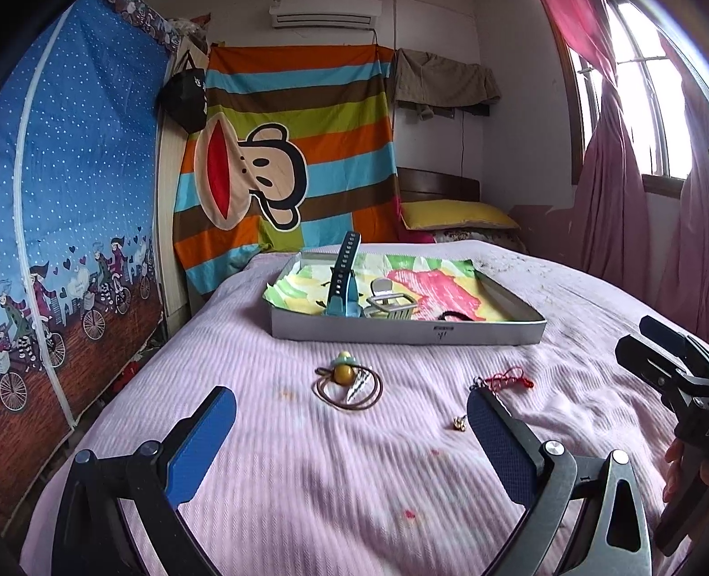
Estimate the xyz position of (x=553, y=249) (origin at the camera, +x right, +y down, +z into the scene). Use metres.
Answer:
(1.026, -0.222, 1.164)

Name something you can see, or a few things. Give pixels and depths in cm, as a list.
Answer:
- blue watch strap (344,278): 29.0 cm

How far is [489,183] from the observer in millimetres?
1732

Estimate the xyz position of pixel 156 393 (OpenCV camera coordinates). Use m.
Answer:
(-0.143, 0.073, 0.151)

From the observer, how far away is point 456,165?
1.751 metres

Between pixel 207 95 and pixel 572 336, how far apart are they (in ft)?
6.138

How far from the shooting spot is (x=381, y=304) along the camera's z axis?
32.8 cm

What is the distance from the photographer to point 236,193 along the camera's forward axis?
1.274 metres

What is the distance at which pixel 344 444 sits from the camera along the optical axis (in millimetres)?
150

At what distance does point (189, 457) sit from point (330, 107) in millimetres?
1888

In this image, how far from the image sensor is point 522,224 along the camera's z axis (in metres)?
1.418

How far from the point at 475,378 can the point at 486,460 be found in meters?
0.127

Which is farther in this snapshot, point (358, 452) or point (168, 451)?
point (358, 452)

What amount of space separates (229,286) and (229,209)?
89.1 centimetres

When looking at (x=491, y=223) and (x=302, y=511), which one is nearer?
(x=302, y=511)

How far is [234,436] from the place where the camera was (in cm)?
13.5

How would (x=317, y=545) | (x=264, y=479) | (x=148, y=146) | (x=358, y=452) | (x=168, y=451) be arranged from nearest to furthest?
(x=168, y=451), (x=317, y=545), (x=264, y=479), (x=358, y=452), (x=148, y=146)

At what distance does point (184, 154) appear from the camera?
116.4 cm
